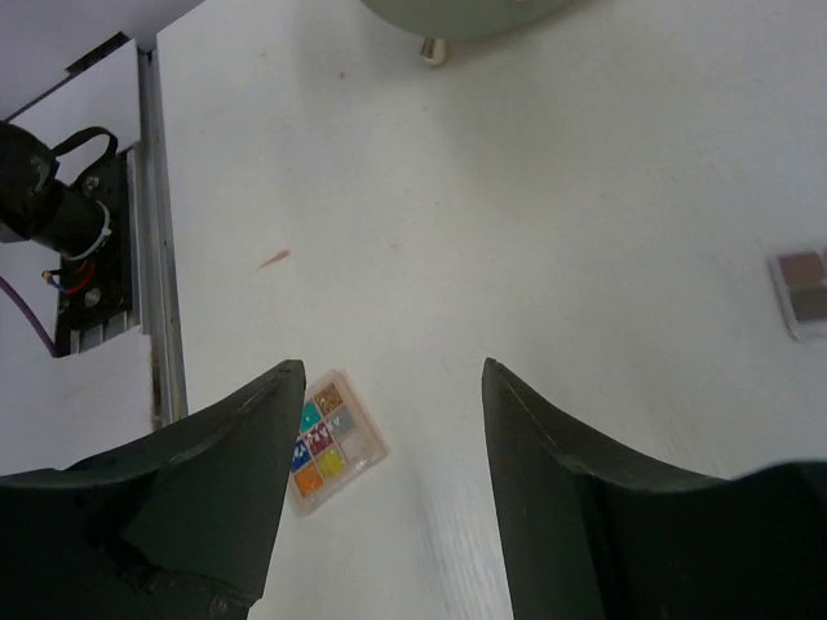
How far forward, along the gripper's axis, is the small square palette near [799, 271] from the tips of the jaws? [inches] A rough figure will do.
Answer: Roughly 4 inches ahead of the tips.
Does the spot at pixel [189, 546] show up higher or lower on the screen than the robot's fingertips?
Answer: In the image, the spot at pixel [189, 546] appears lower than the robot's fingertips.
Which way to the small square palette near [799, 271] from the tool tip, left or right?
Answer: The answer is right.
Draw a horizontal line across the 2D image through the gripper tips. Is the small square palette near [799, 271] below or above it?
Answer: The small square palette near [799, 271] appears above the gripper tips in the 2D image.
